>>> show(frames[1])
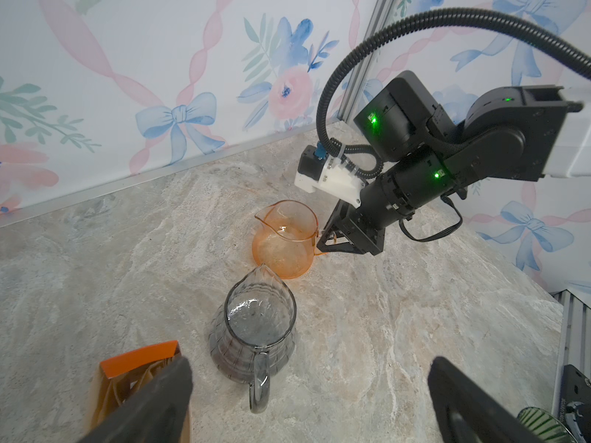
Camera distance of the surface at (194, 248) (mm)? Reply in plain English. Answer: It's about 400 millimetres away.
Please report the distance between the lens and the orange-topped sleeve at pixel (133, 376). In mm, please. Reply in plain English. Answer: Maybe 207 millimetres.
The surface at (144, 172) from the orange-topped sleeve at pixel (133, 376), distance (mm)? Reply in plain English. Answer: Straight line: 379 millimetres.
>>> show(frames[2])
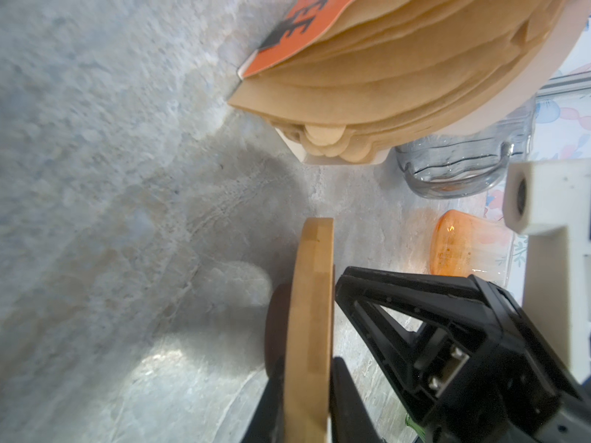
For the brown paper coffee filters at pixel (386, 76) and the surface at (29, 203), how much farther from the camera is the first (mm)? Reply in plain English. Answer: The brown paper coffee filters at pixel (386, 76) sit 26 millimetres further back.
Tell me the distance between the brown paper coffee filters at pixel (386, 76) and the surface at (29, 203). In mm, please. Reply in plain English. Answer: Straight line: 124 millimetres.
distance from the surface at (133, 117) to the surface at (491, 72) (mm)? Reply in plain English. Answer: Around 148 millimetres.
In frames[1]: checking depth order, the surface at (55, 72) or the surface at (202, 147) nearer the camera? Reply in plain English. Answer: The surface at (55, 72) is nearer.
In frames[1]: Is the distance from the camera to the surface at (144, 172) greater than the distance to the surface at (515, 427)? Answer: Yes
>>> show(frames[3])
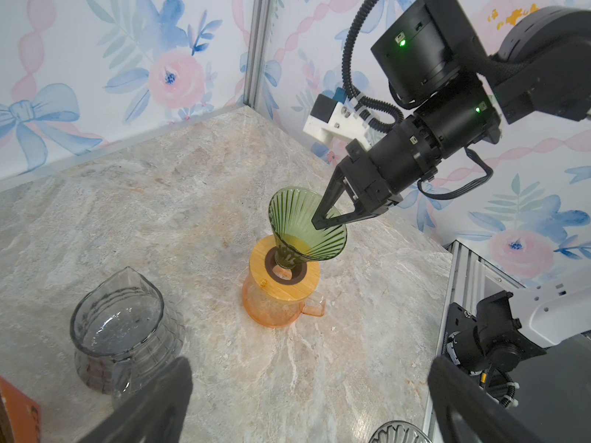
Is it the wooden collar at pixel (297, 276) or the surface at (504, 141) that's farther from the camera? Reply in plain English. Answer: The surface at (504, 141) is further.
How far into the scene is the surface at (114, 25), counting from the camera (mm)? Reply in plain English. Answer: Roughly 447 millimetres from the viewpoint.
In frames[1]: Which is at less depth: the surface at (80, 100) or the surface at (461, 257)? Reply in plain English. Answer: Closer: the surface at (80, 100)
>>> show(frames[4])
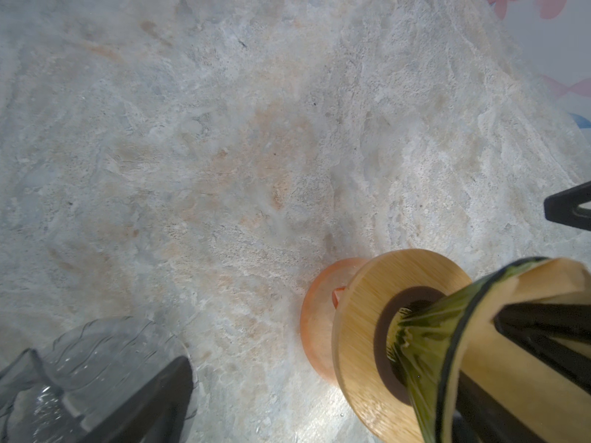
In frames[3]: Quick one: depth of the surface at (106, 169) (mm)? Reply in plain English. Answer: Looks like 485 millimetres.
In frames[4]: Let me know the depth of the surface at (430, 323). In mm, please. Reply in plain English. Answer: I'd estimate 105 millimetres.
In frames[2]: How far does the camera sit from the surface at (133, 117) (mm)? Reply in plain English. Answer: Looks like 88 millimetres.
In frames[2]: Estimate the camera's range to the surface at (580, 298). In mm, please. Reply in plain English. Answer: 94 millimetres, roughly.
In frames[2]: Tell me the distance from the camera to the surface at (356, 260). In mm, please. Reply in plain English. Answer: Close to 197 millimetres.
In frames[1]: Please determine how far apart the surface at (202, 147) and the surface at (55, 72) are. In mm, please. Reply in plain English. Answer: Straight line: 237 millimetres.
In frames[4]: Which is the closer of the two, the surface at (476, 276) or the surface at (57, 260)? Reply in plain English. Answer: The surface at (57, 260) is in front.
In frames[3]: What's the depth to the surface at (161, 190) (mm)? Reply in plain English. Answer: The surface at (161, 190) sits about 491 millimetres away.
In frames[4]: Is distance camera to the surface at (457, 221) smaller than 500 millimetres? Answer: Yes
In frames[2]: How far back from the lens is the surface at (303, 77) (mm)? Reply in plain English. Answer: I'd say 106 millimetres.
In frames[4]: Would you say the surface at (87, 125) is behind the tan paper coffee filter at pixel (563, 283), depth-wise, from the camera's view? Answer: Yes
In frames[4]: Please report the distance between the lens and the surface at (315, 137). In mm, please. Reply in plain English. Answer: Approximately 250 millimetres.
